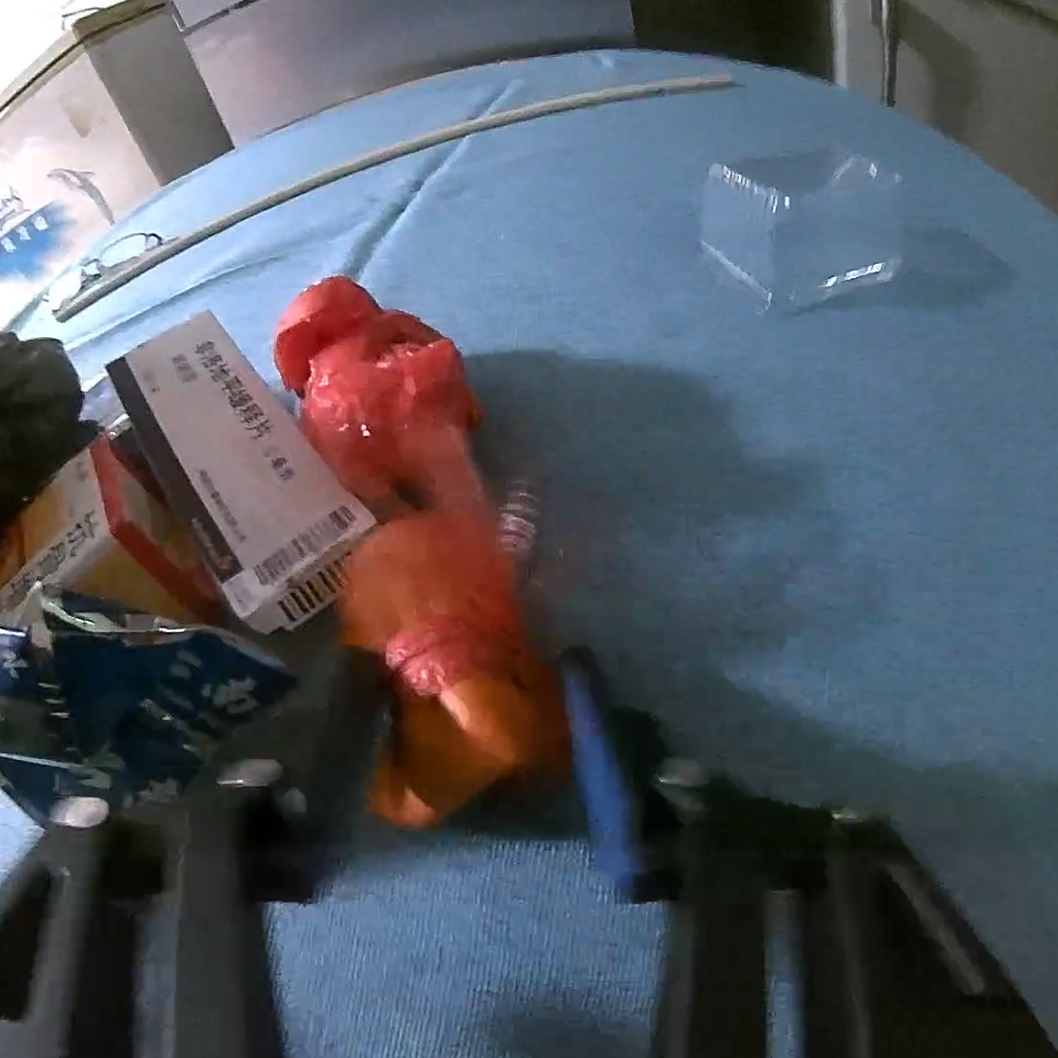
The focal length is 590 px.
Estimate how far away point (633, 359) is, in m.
0.177
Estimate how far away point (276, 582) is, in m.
0.140
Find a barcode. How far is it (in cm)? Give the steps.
Location: (315, 540)
Opposite edges: (258, 579), (353, 513)
Apparent size = √((353 - 258)² + (579 - 513)²) = 116 px
Actual size ≈ 3.0 cm
Depth = focal length × actual size / apparent size = 590 × 3.0 / 116 = 15.3 cm
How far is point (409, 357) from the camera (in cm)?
13.3
